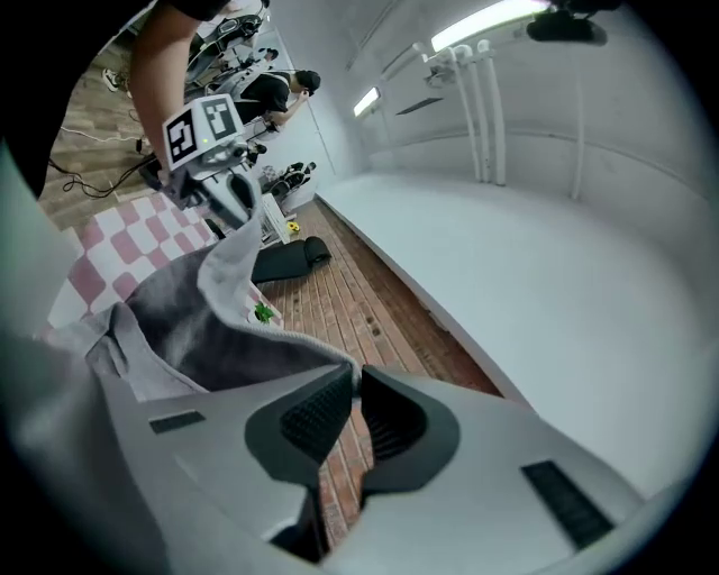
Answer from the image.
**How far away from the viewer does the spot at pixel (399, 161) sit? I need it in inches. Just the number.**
114.6

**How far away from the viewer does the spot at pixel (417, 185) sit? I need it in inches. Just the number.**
66.9

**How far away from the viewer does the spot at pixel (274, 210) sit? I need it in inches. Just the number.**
73.9

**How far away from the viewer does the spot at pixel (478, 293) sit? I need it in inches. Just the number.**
20.1

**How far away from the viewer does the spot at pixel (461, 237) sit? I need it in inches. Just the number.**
30.3

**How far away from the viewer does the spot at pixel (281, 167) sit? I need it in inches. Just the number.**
142.8

